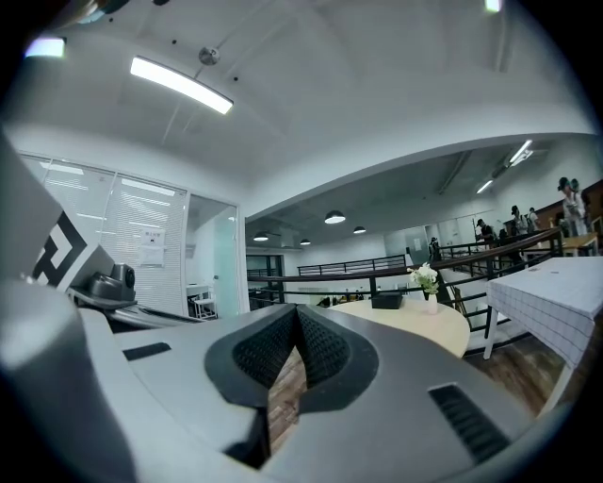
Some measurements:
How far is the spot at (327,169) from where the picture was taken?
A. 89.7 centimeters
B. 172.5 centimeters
B. 172.5 centimeters
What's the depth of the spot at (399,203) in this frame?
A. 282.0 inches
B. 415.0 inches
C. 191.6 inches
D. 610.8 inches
C. 191.6 inches
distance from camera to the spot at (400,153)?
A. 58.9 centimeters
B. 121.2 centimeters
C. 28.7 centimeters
B. 121.2 centimeters
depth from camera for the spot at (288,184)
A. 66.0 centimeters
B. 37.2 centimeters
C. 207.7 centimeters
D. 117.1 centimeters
C. 207.7 centimeters
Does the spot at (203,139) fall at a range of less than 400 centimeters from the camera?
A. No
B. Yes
B. Yes
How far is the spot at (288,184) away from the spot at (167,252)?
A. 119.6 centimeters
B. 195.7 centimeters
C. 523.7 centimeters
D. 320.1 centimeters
B. 195.7 centimeters
